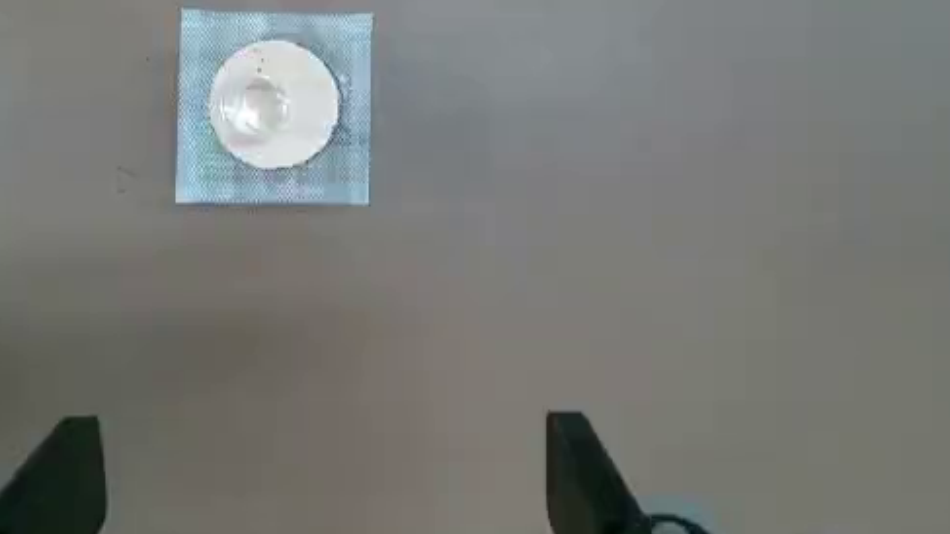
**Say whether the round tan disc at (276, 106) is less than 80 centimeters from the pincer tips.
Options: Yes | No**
Yes

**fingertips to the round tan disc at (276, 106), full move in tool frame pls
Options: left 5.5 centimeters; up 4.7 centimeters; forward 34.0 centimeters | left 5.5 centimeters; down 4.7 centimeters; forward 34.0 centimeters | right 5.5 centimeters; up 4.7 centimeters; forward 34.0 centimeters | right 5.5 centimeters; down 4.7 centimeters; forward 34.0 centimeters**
left 5.5 centimeters; up 4.7 centimeters; forward 34.0 centimeters

